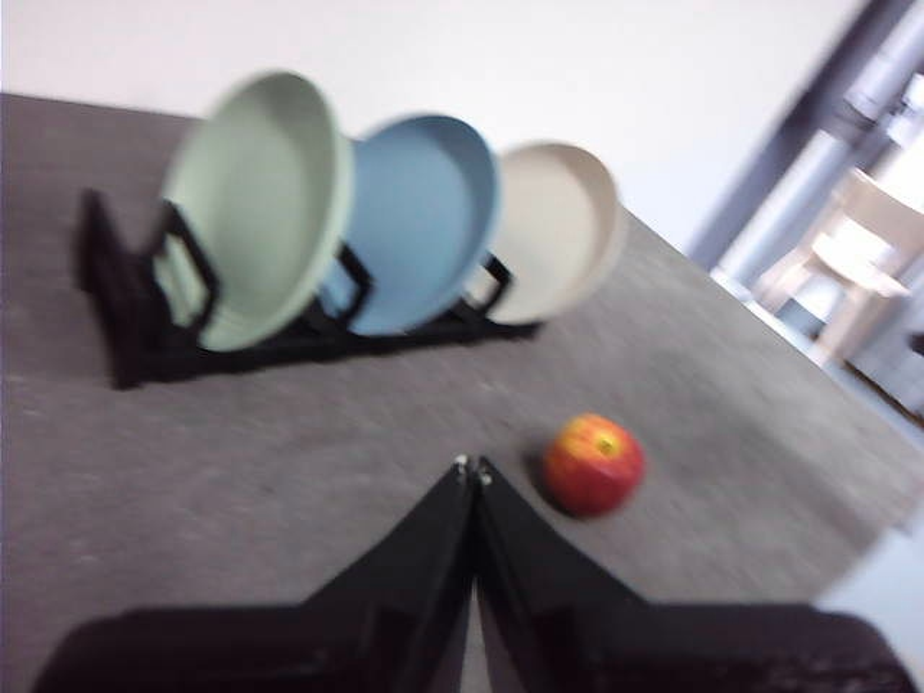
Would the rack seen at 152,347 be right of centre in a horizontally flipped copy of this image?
yes

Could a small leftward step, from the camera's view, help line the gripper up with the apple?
no

